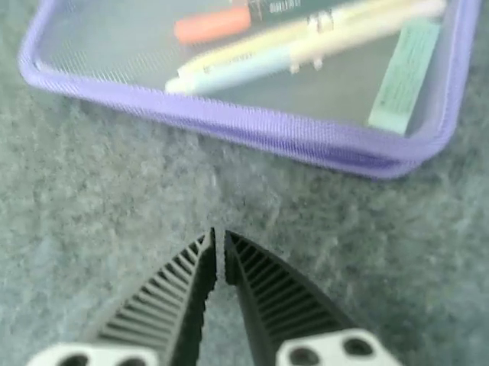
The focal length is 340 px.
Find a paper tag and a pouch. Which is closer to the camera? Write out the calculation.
Paper tag: at (394, 103), depth ≈ 15.0 cm
Pouch: at (109, 52), depth ≈ 19.5 cm
Comparison: 15.0 < 19.5
Closer to the camera: paper tag
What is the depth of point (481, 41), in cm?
16.9
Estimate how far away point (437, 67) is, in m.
0.150
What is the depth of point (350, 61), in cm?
17.5
